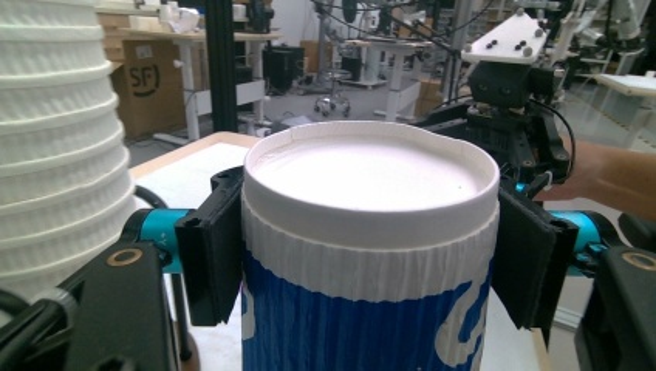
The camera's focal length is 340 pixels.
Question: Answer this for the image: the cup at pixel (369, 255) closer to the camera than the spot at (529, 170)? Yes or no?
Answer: Yes.

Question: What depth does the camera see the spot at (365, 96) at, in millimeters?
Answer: 4204 mm.

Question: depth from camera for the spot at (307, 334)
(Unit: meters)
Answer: 0.070 m.

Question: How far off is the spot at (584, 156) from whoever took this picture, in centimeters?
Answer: 28.6 cm.

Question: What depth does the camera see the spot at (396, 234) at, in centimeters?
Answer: 6.2 cm.

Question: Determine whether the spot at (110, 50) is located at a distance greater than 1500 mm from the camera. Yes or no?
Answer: Yes.

